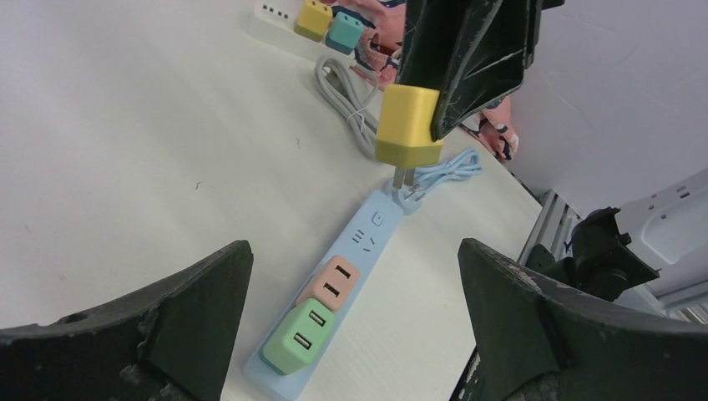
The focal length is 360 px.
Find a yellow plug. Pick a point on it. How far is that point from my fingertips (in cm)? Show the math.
Where the fingertips would meet: pixel (355, 247), depth ≈ 14.9 cm
Yellow plug: pixel (409, 149), depth ≈ 19.9 cm
Forward = object depth − fingertip depth = 19.9 − 14.9 = 5.0 cm
Right of the fingertips ≈ 2.9 cm
Down from the fingertips ≈ -4.7 cm
Total distance = √(forward² + right² + down²) = √(5.0² + 2.9² + (-4.7)²) = 7.4 cm
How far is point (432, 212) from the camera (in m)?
0.487
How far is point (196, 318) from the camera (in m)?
0.098
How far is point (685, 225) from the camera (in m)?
0.356
